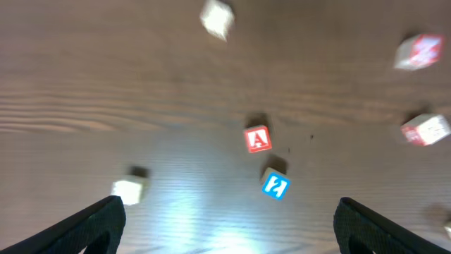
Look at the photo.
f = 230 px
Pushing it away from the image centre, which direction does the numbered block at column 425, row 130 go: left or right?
right
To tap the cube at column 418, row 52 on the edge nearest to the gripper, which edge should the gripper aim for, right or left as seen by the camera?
left
